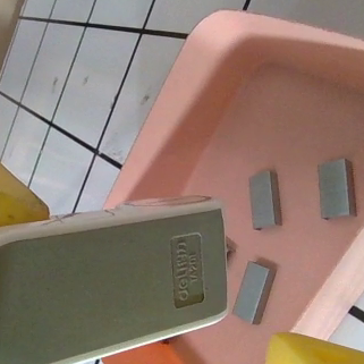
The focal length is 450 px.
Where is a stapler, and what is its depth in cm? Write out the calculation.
Pixel: (87, 285)
Endpoints: (71, 216), (100, 359)
Size in pixels = sqrt((100 - 71)^2 + (359 - 216)^2) = 146 px
True size: about 2.8 cm
Depth = focal length * true size / size in pixels = 450 * 2.8 / 146 = 8.6 cm
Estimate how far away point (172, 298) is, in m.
0.09
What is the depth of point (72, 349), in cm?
8.3
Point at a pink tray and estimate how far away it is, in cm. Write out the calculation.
Pixel: (302, 110)
Endpoints: (133, 147), (353, 303)
Size in pixels = sqrt((353 - 133)^2 + (303 - 147)^2) = 270 px
True size: about 13.2 cm
Depth = focal length * true size / size in pixels = 450 * 13.2 / 270 = 22.0 cm
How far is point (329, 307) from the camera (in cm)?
16.2
